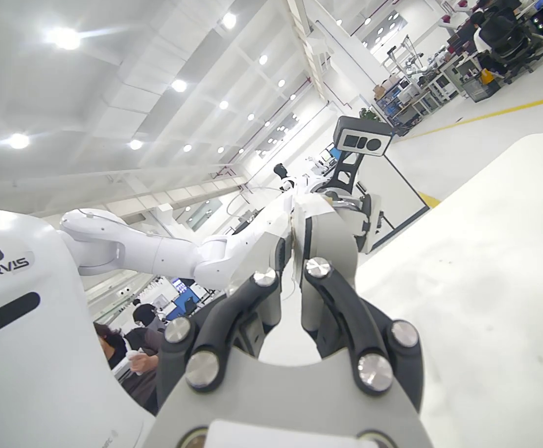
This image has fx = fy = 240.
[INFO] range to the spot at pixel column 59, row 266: 0.4m
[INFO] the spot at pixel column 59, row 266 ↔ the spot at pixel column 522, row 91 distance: 4.6m
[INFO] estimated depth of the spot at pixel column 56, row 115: 2.8m
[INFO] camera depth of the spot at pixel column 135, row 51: 2.8m
